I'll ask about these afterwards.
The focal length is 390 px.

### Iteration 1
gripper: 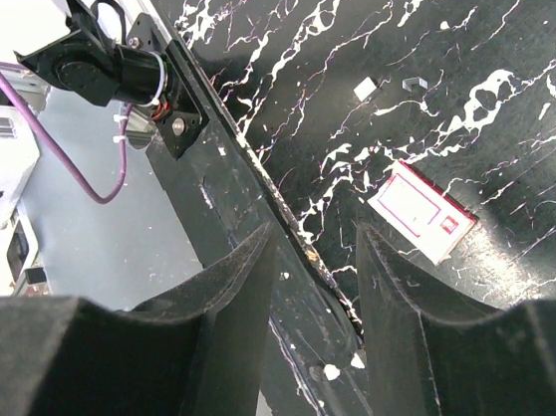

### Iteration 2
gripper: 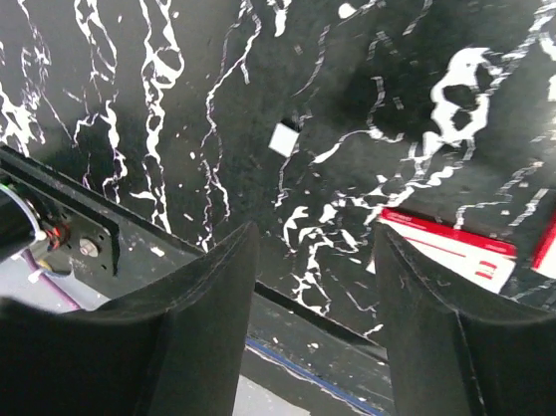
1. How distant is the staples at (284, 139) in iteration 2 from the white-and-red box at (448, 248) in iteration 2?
around 10.2 cm
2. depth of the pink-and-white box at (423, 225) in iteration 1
around 27.0 cm
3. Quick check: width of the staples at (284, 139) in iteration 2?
around 1.4 cm
